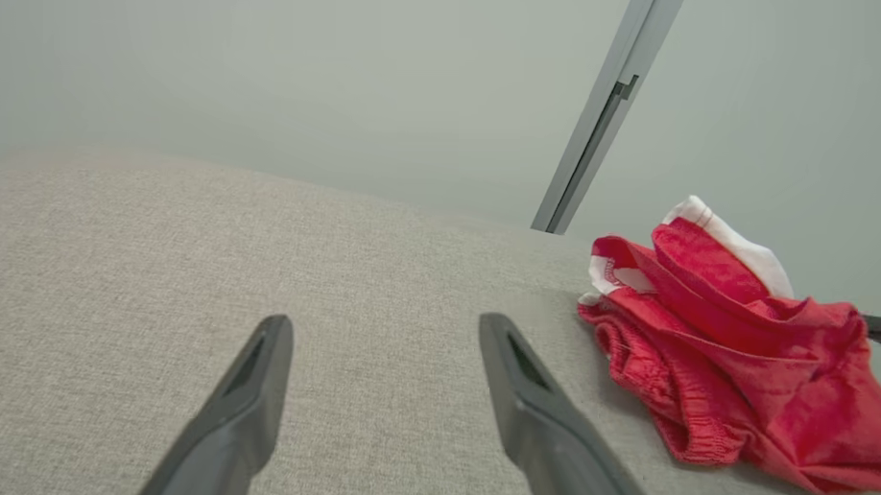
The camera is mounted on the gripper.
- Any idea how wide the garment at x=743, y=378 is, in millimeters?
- 118 millimeters
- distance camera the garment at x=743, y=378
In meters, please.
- 0.229 meters
